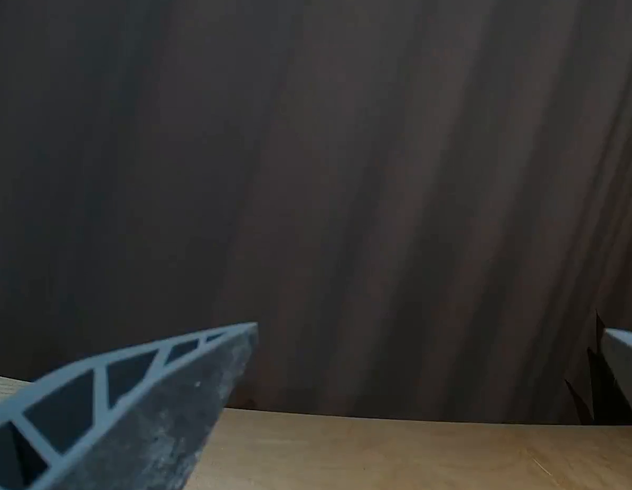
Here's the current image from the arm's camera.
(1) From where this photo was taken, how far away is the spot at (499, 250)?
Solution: 1.087 meters
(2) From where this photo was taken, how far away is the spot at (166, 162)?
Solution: 0.924 meters
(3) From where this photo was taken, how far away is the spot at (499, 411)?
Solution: 1.212 meters
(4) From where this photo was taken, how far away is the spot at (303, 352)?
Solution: 1.075 meters
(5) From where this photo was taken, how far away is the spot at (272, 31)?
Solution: 0.891 meters
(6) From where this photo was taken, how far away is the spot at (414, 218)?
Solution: 1.018 meters
